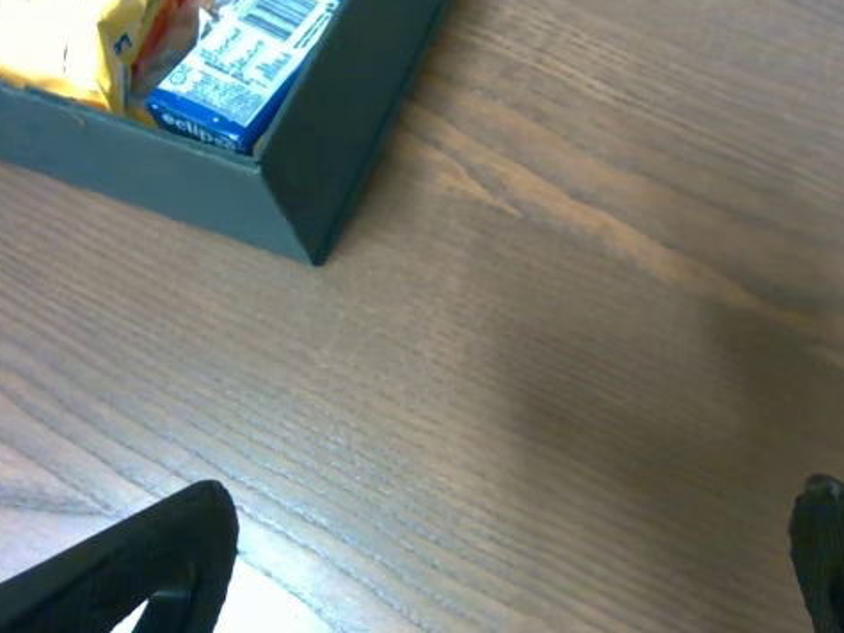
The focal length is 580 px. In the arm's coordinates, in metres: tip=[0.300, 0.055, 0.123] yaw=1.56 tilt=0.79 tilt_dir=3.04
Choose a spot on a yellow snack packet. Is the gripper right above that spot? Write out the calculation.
Yellow snack packet: pixel (57, 43)
Spot straight below the gripper: (477, 523)
Gap right in the picture ≈ -0.146 m
Gap up in the picture ≈ 0.145 m
Picture right, in the arm's axes = (cos(yaw), sin(yaw)) = (cos(1.56), sin(1.56)) = (0.011, 1.000)
Picture up, in the arm's axes = (-sin(yaw), cos(yaw)) = (-1.000, 0.011)
Move = gap right × picture right + gap up × picture up = -0.146 × (0.011, 1.000) + 0.145 × (-1.000, 0.011) = (-0.147, -0.144) m
Goal = tip + move = (0.300, 0.055) + (-0.147, -0.144) = (0.153, -0.089) m
Length of the move = √((-0.147)² + (-0.144)²) = 0.206 m
Lined up (within 0.02 m)? 0.206 ≥ 0.02, so no
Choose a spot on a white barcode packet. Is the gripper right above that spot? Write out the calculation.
White barcode packet: pixel (215, 100)
Spot straight below the gripper: (477, 523)
Gap right in the picture ≈ -0.095 m
Gap up in the picture ≈ 0.132 m
Picture right, in the arm's axes = (cos(yaw), sin(yaw)) = (cos(1.56), sin(1.56)) = (0.011, 1.000)
Picture up, in the arm's axes = (-sin(yaw), cos(yaw)) = (-1.000, 0.011)
Move = gap right × picture right + gap up × picture up = -0.095 × (0.011, 1.000) + 0.132 × (-1.000, 0.011) = (-0.133, -0.094) m
Goal = tip + move = (0.300, 0.055) + (-0.133, -0.094) = (0.167, -0.039) m
Length of the move = √((-0.133)² + (-0.094)²) = 0.163 m
Lined up (within 0.02 m)? 0.163 ≥ 0.02, so no
